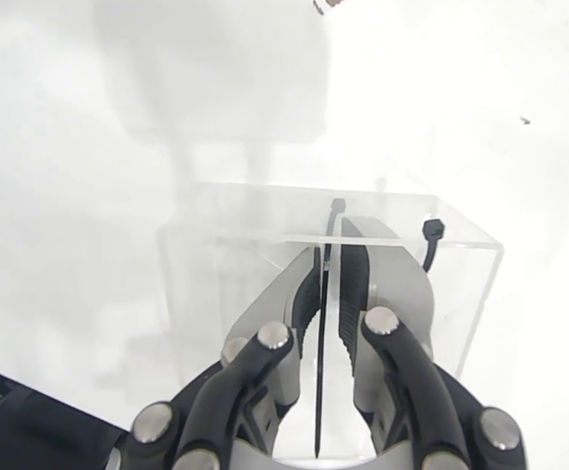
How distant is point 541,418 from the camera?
16.9 cm

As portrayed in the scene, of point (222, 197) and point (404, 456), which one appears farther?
point (222, 197)

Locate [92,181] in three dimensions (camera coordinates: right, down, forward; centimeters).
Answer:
(-6.8, -1.9, 13.0)

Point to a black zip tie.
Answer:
(321,357)

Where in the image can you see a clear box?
(478, 277)

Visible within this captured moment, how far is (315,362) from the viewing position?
15.8 centimetres

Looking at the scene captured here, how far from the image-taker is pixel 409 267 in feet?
0.30

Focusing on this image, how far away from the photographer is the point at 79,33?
0.11 m

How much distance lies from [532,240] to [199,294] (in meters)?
0.14

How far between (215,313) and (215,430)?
0.288ft

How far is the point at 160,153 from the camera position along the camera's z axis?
125 millimetres

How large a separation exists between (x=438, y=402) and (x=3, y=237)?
16.1 cm

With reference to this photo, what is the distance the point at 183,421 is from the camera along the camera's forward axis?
7.4cm

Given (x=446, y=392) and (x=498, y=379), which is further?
(x=498, y=379)

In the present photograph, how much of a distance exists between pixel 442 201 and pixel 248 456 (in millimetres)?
107

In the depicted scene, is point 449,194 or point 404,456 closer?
point 404,456

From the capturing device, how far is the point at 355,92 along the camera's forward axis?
0.365ft

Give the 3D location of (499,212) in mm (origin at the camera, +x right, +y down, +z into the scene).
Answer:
(87, -9, 124)

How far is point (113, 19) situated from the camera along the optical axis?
10.9 centimetres
